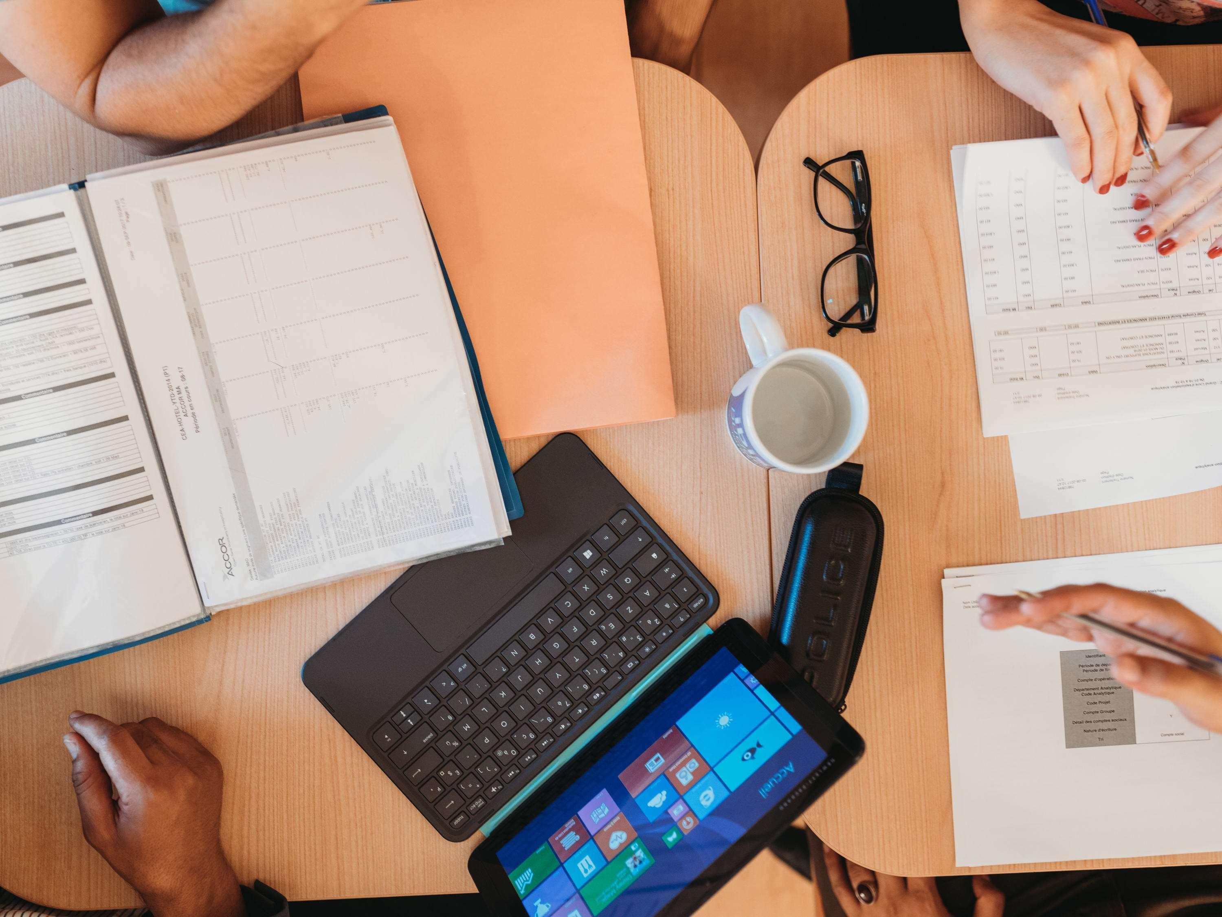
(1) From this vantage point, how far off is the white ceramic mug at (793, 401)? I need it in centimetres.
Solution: 58.9 cm
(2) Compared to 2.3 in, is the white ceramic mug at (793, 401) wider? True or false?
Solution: true
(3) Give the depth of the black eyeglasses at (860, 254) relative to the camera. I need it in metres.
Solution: 0.616 m
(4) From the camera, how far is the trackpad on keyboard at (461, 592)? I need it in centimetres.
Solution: 61.6 cm
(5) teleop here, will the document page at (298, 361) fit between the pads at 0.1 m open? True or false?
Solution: false
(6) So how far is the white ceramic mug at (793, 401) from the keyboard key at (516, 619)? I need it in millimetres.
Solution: 249 mm
